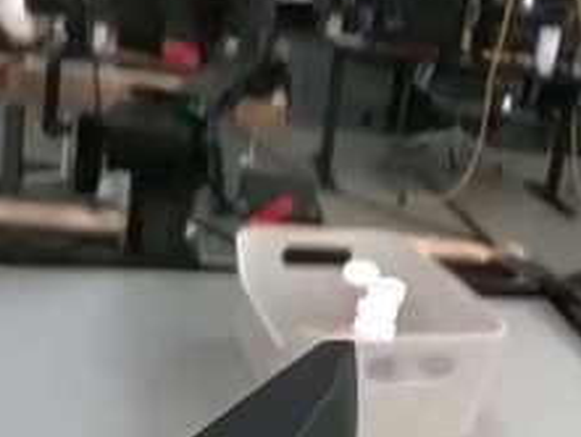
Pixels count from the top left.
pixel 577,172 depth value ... 477.0 centimetres
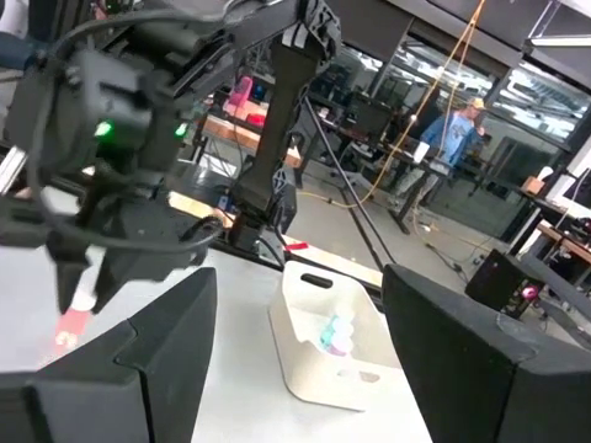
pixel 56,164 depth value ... 23.0 centimetres
